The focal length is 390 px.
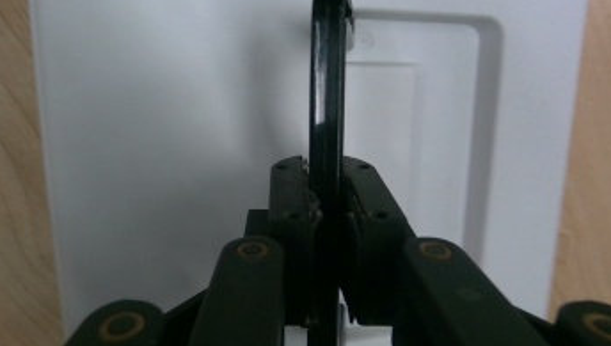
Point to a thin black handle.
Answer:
(329, 78)

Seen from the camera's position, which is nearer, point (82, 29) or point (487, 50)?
point (82, 29)

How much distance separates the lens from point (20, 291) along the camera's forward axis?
0.436ft

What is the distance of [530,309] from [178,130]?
149 mm

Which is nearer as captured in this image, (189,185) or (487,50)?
(189,185)

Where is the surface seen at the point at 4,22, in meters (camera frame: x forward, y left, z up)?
(0.116, 0.095, 0.048)

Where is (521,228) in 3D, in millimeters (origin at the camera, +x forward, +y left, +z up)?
(148, -80, -21)

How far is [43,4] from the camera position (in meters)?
0.10

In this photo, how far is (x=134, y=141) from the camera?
0.351 feet

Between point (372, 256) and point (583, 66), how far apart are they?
0.521 ft

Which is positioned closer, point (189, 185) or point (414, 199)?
point (189, 185)

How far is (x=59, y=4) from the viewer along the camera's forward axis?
96 millimetres

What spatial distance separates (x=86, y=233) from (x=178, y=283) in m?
0.03

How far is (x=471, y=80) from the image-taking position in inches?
5.39

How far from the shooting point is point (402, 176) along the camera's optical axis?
0.448 ft

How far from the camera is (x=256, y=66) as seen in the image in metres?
0.11

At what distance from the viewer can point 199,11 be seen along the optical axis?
10.5 centimetres

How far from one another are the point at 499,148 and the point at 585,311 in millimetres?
89
